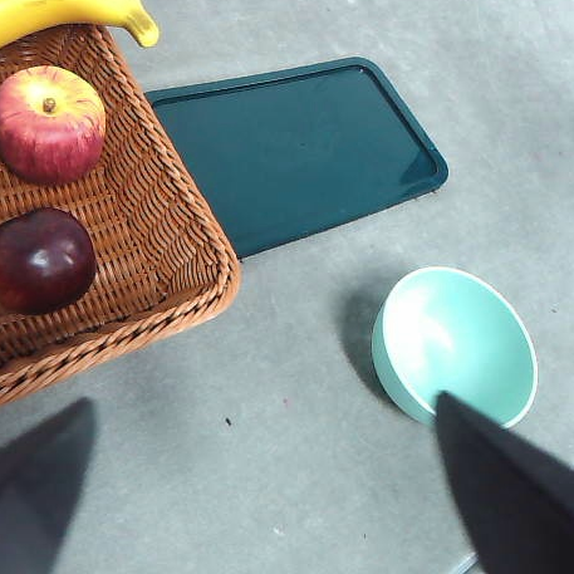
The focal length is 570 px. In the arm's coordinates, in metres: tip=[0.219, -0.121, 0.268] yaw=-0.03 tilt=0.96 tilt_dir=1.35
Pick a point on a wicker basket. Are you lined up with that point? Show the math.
Wicker basket: at (171, 240)
Spot straight below the gripper: (152, 557)
Gap right in the picture ≈ -0.014 m (measured in the arm's xy plane; from this camera angle, the point appears right of the landing spot)
Gap up in the picture ≈ 0.185 m
Picture right, in the arm's axes = (cos(yaw), sin(yaw)) = (cos(-0.03), sin(-0.03)) = (1.000, -0.030)
Picture up, in the arm's axes = (-sin(yaw), cos(yaw)) = (0.030, 1.000)
Move = gap right × picture right + gap up × picture up = -0.014 × (1.000, -0.030) + 0.185 × (0.030, 1.000) = (-0.008, 0.185) m
New position = tip + move = (0.219, -0.121) + (-0.008, 0.185) = (0.211, 0.064) m
Distance to move = √((-0.008)² + 0.185²) = 0.185 m
Lined up (within 0.02 m)? 0.185 ≥ 0.02, so no
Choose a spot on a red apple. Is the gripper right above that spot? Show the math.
Red apple: at (48, 122)
Spot straight below the gripper: (152, 557)
Gap right in the picture ≈ -0.097 m
Gap up in the picture ≈ 0.222 m
Picture right, in the arm's axes = (cos(yaw), sin(yaw)) = (cos(-0.03), sin(-0.03)) = (1.000, -0.030)
Picture up, in the arm's axes = (-sin(yaw), cos(yaw)) = (0.030, 1.000)
Move = gap right × picture right + gap up × picture up = -0.097 × (1.000, -0.030) + 0.222 × (0.030, 1.000) = (-0.090, 0.225) m
New position = tip + move = (0.219, -0.121) + (-0.090, 0.225) = (0.129, 0.104) m
Distance to move = √((-0.090)² + 0.225²) = 0.242 m
Lined up (within 0.02 m)? 0.242 ≥ 0.02, so no
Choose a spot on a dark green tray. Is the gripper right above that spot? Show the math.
Dark green tray: at (295, 147)
Spot straight below the gripper: (152, 557)
Gap right in the picture ≈ 0.086 m
Gap up in the picture ≈ 0.324 m
Picture right, in the arm's axes = (cos(yaw), sin(yaw)) = (cos(-0.03), sin(-0.03)) = (1.000, -0.030)
Picture up, in the arm's axes = (-sin(yaw), cos(yaw)) = (0.030, 1.000)
Move = gap right × picture right + gap up × picture up = 0.086 × (1.000, -0.030) + 0.324 × (0.030, 1.000) = (0.096, 0.321) m
New position = tip + move = (0.219, -0.121) + (0.096, 0.321) = (0.315, 0.200) m
Distance to move = √(0.096² + 0.321²) = 0.335 m
Lined up (within 0.02 m)? 0.335 ≥ 0.02, so no
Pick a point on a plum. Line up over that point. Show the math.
Plum: at (39, 260)
Spot straight below the gripper: (152, 557)
Gap right in the picture ≈ -0.084 m
Gap up in the picture ≈ 0.133 m
Picture right, in the arm's axes = (cos(yaw), sin(yaw)) = (cos(-0.03), sin(-0.03)) = (1.000, -0.030)
Picture up, in the arm's axes = (-sin(yaw), cos(yaw)) = (0.030, 1.000)
Move = gap right × picture right + gap up × picture up = -0.084 × (1.000, -0.030) + 0.133 × (0.030, 1.000) = (-0.080, 0.136) m
New position = tip + move = (0.219, -0.121) + (-0.080, 0.136) = (0.139, 0.015) m
Distance to move = √((-0.080)² + 0.136²) = 0.158 m
Lined up before the move (within 0.02 m)? 0.158 ≥ 0.02, so no
